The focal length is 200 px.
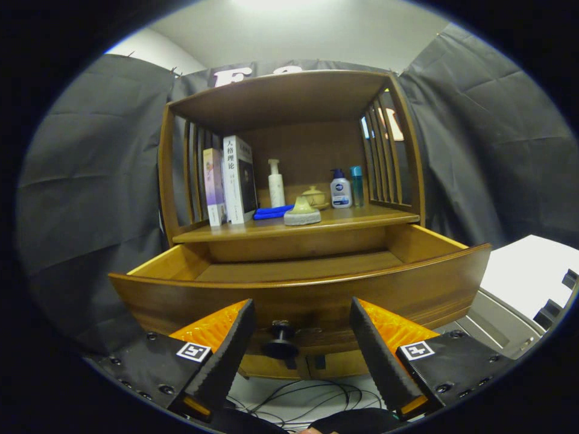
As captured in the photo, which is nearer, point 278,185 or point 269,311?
point 269,311

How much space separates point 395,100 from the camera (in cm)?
32.6

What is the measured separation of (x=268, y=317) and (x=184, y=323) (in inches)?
4.11

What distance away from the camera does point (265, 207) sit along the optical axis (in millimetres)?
699

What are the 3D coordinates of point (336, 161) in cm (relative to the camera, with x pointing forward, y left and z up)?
(67.0, -16.4, 22.9)

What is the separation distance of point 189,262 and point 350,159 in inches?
24.80

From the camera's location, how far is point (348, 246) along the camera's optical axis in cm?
48.6

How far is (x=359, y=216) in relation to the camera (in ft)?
1.351

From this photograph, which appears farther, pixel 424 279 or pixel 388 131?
pixel 388 131

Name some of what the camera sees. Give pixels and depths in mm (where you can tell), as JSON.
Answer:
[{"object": "small dark round knob", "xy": [279, 341]}, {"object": "small beige lidded pot", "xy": [314, 196], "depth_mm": 574}, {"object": "tall white pump bottle", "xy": [275, 184], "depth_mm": 595}, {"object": "slim teal bottle", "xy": [357, 184], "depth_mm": 569}]

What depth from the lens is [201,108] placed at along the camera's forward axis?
419 mm

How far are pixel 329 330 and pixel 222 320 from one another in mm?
98

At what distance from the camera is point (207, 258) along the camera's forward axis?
1.593 ft

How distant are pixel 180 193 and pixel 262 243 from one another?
61.5 cm

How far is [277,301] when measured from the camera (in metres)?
0.146

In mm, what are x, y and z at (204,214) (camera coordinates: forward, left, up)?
(539, 247, 11)

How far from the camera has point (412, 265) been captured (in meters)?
0.137

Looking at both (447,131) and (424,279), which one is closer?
(424,279)
